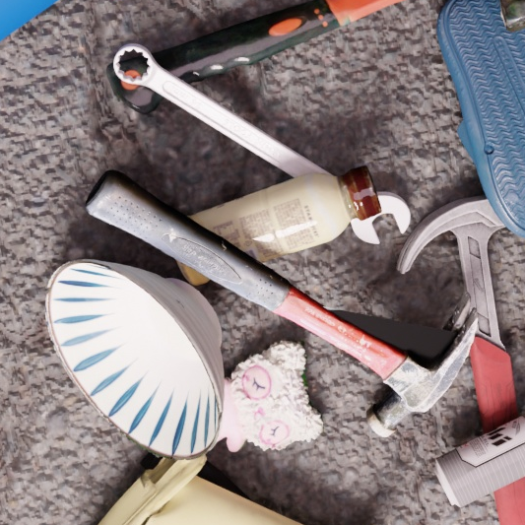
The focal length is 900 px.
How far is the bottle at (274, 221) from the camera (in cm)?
70.8
